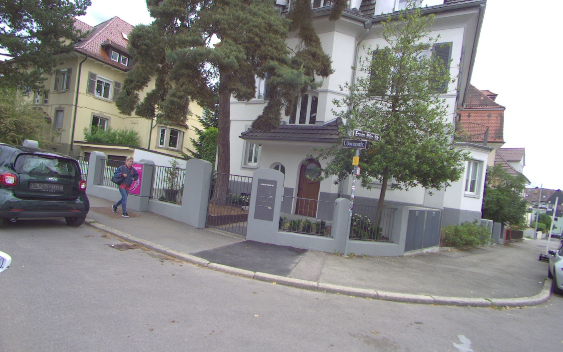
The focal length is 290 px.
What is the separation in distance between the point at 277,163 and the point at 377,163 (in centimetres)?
593

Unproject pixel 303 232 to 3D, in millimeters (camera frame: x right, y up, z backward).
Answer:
(539, -1220, -7592)

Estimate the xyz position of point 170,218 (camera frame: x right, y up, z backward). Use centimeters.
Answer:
(-324, -98, -835)

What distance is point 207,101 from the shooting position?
22.9ft

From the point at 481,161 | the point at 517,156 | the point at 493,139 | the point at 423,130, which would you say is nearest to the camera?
the point at 423,130

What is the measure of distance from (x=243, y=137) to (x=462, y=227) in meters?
9.95

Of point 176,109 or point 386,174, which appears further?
point 386,174

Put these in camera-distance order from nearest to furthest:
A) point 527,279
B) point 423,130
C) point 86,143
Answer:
point 423,130 < point 527,279 < point 86,143

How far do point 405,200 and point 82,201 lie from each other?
10.1 metres

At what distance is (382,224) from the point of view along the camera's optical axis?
28.4 feet

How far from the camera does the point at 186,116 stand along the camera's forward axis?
23.1ft

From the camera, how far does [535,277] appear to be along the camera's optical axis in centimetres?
881

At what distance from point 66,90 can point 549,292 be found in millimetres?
31049

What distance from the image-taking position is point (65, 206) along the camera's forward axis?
5.99 metres

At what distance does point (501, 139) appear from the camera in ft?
84.2

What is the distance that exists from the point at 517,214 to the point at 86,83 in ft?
111

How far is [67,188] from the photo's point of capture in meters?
6.02

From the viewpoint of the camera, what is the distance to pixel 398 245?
7966 millimetres

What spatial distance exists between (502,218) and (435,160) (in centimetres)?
1754

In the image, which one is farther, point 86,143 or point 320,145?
point 86,143

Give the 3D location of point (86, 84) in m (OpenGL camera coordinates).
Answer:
(-16.10, 7.83, -23.71)

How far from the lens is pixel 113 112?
1018 inches

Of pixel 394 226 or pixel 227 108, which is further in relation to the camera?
pixel 227 108
